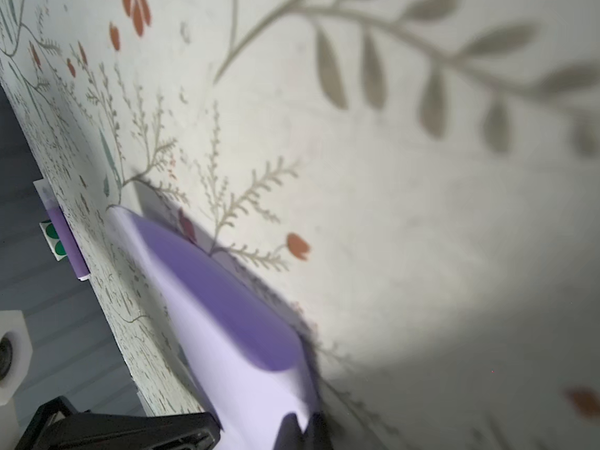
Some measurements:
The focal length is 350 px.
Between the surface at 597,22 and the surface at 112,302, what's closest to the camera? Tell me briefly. The surface at 597,22 is nearer.
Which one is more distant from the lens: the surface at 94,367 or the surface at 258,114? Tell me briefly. The surface at 94,367 is the farther one.
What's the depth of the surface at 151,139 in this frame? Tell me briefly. Roughly 107mm from the viewpoint.
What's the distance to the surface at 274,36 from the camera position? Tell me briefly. About 54mm.
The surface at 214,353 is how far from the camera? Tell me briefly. Roughly 130mm from the viewpoint.
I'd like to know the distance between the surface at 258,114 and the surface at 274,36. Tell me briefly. roughly 13mm
